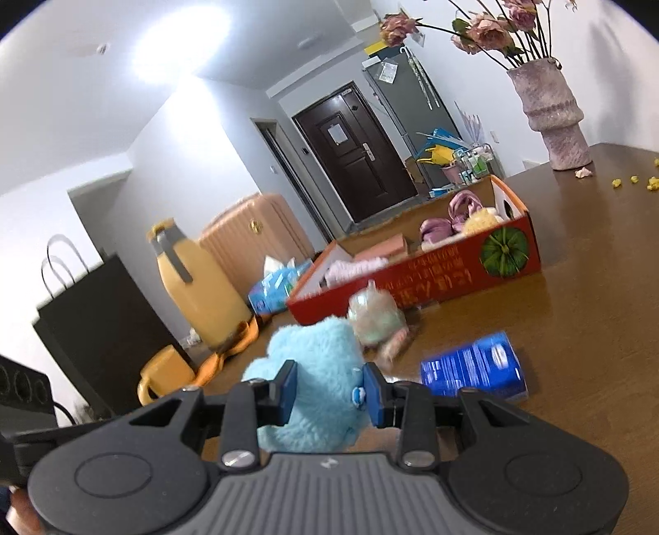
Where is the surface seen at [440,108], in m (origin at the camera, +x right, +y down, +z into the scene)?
(1.092, -1.877, 2.473)

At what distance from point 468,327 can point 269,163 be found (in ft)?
11.468

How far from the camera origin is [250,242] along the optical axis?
712 millimetres

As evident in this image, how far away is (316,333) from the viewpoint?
0.154 metres

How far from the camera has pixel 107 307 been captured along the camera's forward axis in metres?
0.538

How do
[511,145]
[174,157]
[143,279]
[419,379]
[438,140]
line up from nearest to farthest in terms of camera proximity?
1. [419,379]
2. [511,145]
3. [438,140]
4. [174,157]
5. [143,279]

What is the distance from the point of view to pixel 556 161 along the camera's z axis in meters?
0.471

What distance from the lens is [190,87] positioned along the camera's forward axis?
2.407 metres

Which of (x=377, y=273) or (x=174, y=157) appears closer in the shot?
(x=377, y=273)

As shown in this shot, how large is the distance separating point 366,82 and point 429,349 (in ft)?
16.268

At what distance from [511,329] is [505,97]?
4.639 feet

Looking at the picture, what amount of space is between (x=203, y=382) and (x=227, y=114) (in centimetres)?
327.2

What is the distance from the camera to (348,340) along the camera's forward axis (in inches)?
5.99

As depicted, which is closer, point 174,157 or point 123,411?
point 123,411

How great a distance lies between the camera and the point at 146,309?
24.65 inches

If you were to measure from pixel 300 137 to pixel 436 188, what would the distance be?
2712 millimetres

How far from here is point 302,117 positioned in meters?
4.397

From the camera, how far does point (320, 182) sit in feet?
14.885

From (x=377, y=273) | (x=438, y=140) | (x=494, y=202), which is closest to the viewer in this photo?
(x=377, y=273)

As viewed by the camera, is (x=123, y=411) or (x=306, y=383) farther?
(x=123, y=411)

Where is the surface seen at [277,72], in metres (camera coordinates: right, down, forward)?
(-0.769, -3.247, 3.495)

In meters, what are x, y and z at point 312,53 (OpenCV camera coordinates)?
(-0.261, -3.486, 3.343)

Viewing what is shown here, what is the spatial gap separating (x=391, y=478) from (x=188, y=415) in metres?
0.054
